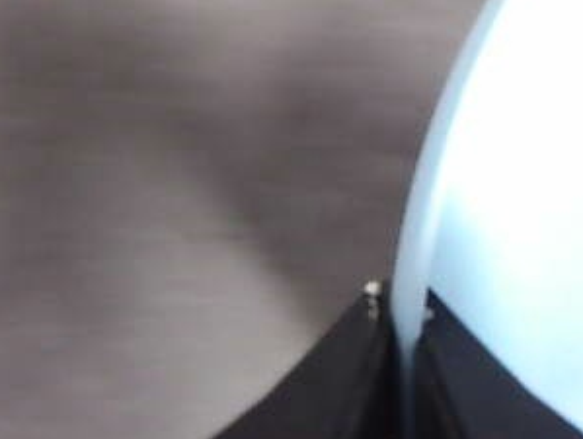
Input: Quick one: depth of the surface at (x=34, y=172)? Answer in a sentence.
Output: In camera coordinates, the surface at (x=34, y=172) has a depth of 10.7 inches.
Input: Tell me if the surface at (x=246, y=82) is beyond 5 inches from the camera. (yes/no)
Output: Yes
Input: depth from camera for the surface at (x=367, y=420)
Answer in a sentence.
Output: The depth of the surface at (x=367, y=420) is 4.1 inches.
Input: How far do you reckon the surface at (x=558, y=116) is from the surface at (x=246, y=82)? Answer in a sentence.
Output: Between the surface at (x=558, y=116) and the surface at (x=246, y=82), the distance is 5.8 inches.
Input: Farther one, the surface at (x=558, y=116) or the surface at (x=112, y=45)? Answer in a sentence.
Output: Of the two, the surface at (x=558, y=116) and the surface at (x=112, y=45), the farther is the surface at (x=112, y=45).
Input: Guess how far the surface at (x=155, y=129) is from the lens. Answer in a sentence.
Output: The distance between the lens and the surface at (x=155, y=129) is 10.9 inches.
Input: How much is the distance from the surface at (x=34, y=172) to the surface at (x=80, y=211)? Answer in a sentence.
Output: Measured point to point, the surface at (x=34, y=172) and the surface at (x=80, y=211) are 0.7 inches apart.
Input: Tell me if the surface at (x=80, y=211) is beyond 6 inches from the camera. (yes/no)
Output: Yes
